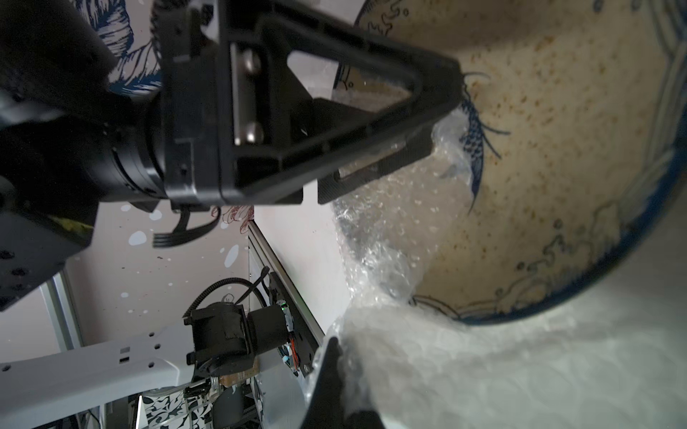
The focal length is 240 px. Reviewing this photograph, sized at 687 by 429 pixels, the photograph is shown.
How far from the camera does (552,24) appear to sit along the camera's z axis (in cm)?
9.1

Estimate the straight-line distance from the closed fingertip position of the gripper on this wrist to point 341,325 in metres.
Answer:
0.008

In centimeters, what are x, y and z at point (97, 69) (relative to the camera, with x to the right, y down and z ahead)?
(-10.8, -5.9, 10.7)

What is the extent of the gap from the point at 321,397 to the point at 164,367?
0.303m

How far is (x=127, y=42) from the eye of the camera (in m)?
0.430

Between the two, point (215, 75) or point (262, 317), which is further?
point (262, 317)

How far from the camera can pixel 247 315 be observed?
0.369m

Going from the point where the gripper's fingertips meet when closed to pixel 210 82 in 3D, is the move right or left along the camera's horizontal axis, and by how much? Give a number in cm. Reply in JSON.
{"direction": "left", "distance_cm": 4.7}

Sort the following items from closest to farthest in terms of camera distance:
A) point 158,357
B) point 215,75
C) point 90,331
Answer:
1. point 215,75
2. point 158,357
3. point 90,331

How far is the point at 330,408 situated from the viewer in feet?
0.205

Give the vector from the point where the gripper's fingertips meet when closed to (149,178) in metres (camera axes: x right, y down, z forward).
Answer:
(-0.094, -0.066, 0.022)

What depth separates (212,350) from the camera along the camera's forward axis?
0.989 feet

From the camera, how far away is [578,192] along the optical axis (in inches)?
3.49

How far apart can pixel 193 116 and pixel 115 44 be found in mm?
537

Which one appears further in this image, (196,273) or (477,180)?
(196,273)

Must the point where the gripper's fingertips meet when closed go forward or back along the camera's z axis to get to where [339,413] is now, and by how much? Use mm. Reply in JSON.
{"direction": "back", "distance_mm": 34}

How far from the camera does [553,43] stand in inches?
3.62

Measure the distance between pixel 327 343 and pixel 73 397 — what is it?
308 mm

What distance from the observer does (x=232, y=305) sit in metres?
0.356

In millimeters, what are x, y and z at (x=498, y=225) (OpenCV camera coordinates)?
(75, 6, 115)

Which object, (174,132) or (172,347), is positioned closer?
(174,132)

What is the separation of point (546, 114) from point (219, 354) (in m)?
0.373

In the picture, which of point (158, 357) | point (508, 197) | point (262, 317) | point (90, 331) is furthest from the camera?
point (90, 331)

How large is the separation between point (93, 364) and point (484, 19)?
421mm

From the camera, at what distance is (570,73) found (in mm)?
88

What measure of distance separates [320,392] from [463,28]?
157 mm

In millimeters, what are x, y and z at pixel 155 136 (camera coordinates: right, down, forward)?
(-83, -32, 108)
